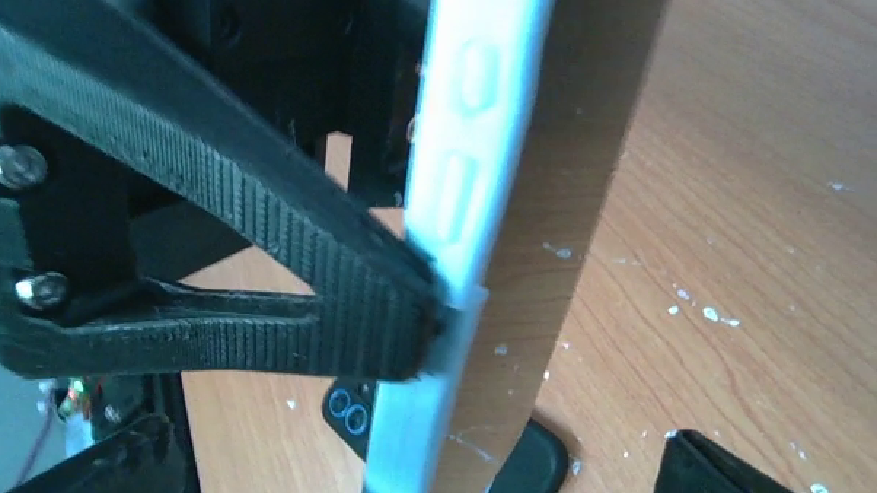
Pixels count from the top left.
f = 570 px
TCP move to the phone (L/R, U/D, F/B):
right 5 centimetres; down 15 centimetres; forward 12 centimetres
